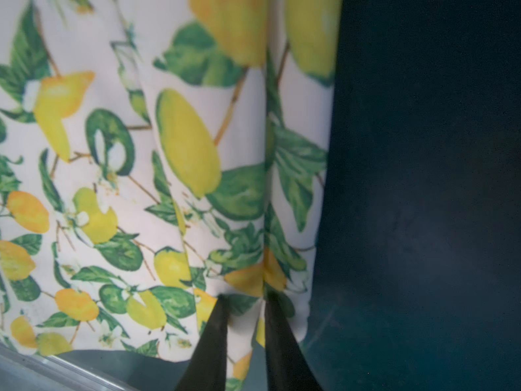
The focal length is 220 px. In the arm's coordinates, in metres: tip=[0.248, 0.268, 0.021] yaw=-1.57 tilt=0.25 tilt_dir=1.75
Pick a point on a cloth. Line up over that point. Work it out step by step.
Cloth: at (113, 204)
Going straight down, the gripper lands at: (238, 310)
Error right in the picture: about -0.048 m
Error up in the picture: about 0.043 m
Picture right, in the arm's axes = (cos(yaw), sin(yaw)) = (cos(-1.57), sin(-1.57)) = (0.001, -1.000)
Picture up, in the arm's axes = (-sin(yaw), cos(yaw)) = (1.000, 0.001)
Move = error right * picture right + error up * picture up = -0.048 * (0.001, -1.000) + 0.043 * (1.000, 0.001) = (0.043, 0.048) m
Goal = tip + move = (0.248, 0.268) + (0.043, 0.048) = (0.291, 0.316) m
Length of the move = sqrt(0.043^2 + 0.048^2) = 0.064 m
Lined up already (within 0.02 m)? 0.064 >= 0.02, so no
